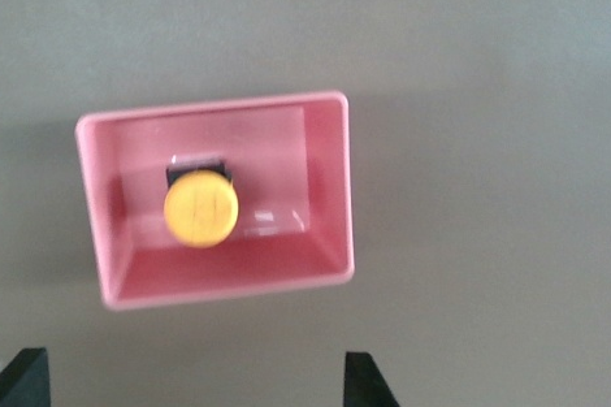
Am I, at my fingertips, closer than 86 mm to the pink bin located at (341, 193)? nope
